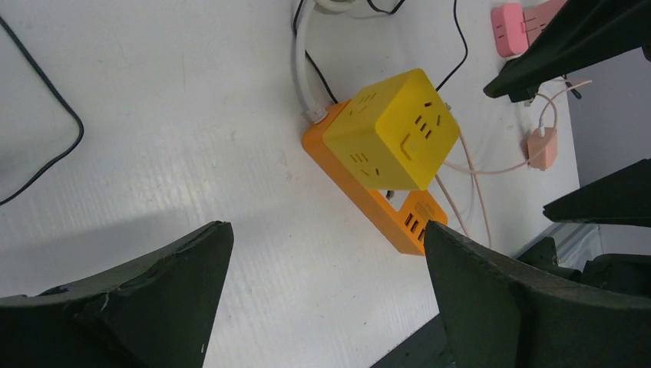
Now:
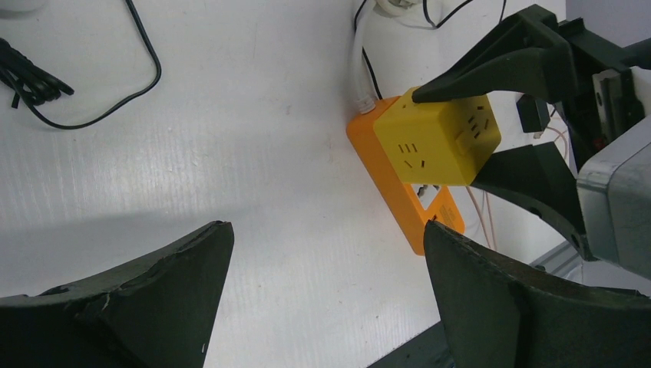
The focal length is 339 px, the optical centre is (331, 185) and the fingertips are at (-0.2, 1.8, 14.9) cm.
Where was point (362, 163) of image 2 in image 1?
[325, 173]
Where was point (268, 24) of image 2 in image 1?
[196, 52]
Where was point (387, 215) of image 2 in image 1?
[362, 221]
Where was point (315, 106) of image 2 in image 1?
[262, 125]
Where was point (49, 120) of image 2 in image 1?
out of view
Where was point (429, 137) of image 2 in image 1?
[374, 146]
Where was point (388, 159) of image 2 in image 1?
[347, 169]
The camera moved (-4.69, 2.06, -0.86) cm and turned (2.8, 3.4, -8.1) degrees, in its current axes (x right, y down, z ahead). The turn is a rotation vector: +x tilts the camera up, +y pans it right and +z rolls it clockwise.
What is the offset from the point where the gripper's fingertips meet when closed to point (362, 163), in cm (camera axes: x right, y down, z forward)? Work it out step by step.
In image 1: (325, 173)
Lens distortion: small
Without the rotation = (325, 173) rotated by (-2.8, -3.4, 8.1) degrees = (305, 187)
Parallax in x = 305 - 362 = -57 px
Pixels from centre = 305 - 331 = -26 px
Depth = (focal length * move right - pixels from centre * move ahead) / parallax = (339 * (-4.69) - (-26) * (-0.86)) / (-57) = (-1589.91 - 22.36) / (-57) = -1612.27 / (-57) = 28.3 cm
Right of the camera = (x - centre x) * depth / focal length = (362 - 331) * 28.3 / 339 = 2.6 cm
Down from the camera = (y - centre y) * depth / focal length = (163 - 185) * 28.3 / 339 = -1.8 cm
Offset = (right, down, depth) - fingertips = (2.6, -1.8, 28.3) - (-0.2, 1.8, 14.9) = (2.8, -3.6, 13.4) cm
Between the fingers? no
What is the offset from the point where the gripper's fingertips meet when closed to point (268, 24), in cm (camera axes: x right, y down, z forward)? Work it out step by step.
In image 1: (196, 52)
Lens distortion: small
Without the rotation = (196, 52) rotated by (-2.8, -3.4, 8.1) degrees = (194, 49)
Parallax in x = 194 - 268 = -74 px
Pixels from centre = 194 - 331 = -137 px
Depth = (focal length * move right - pixels from centre * move ahead) / parallax = (339 * (-4.69) - (-137) * (-0.86)) / (-74) = (-1589.91 - 117.82) / (-74) = -1707.73 / (-74) = 23.1 cm
Right of the camera = (x - centre x) * depth / focal length = (268 - 331) * 23.1 / 339 = -4.3 cm
Down from the camera = (y - centre y) * depth / focal length = (24 - 185) * 23.1 / 339 = -11.0 cm
Offset = (right, down, depth) - fingertips = (-4.3, -11.0, 23.1) - (-0.2, 1.8, 14.9) = (-4.1, -12.8, 8.2) cm
Between the fingers? no
